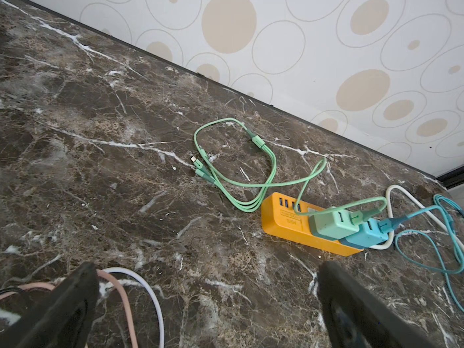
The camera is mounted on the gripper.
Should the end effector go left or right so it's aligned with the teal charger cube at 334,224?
right
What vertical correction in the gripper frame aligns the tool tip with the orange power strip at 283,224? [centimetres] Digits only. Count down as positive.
13.2
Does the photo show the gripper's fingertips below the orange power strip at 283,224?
yes
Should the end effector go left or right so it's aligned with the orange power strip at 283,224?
right
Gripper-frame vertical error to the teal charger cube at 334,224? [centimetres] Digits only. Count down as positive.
11.7
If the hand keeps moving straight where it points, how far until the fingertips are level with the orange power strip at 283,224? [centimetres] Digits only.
16.4
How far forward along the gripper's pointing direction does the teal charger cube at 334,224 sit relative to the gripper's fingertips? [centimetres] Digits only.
14.8
